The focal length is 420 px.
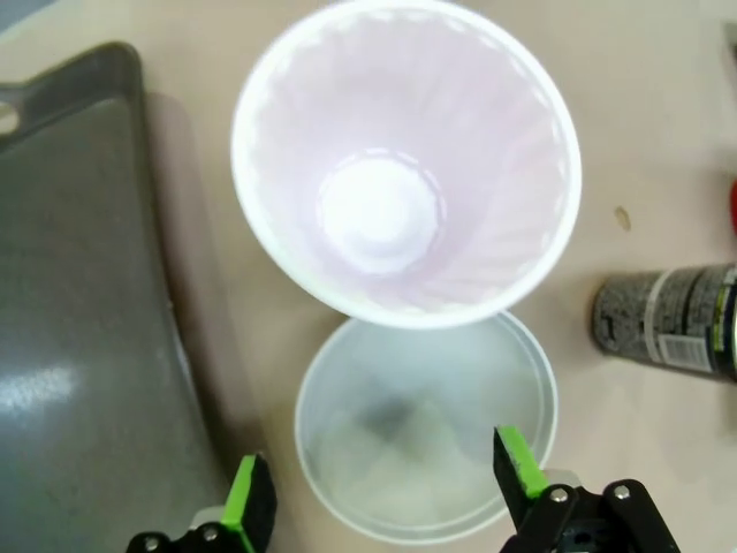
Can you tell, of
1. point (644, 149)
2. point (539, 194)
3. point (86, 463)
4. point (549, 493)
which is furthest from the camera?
point (644, 149)

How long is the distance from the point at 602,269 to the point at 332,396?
18.3cm

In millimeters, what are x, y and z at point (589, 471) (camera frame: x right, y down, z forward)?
(157, 127, 236)

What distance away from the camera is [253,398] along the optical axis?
197 mm

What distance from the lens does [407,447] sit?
206mm

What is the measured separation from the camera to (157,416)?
18.5 cm

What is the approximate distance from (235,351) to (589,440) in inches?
8.95

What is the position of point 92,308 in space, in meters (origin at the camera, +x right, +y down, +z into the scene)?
(-0.132, 0.011, 0.178)

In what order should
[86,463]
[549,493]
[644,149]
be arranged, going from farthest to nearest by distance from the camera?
1. [644,149]
2. [86,463]
3. [549,493]

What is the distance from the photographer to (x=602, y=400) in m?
0.24

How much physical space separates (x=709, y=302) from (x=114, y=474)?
0.968 ft

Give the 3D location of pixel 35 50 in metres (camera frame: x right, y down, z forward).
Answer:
(-0.198, -0.144, 0.168)

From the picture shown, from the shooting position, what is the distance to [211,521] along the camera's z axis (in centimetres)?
9.0

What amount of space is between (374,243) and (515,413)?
0.378 ft

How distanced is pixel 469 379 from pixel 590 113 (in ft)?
0.62

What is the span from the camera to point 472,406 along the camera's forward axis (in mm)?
207

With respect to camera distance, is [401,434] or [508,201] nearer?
[508,201]

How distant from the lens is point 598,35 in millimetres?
232

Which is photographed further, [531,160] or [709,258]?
[709,258]

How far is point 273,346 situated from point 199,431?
5.8 centimetres

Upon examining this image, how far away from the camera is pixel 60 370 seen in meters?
0.18

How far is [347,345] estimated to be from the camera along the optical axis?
19.7 centimetres
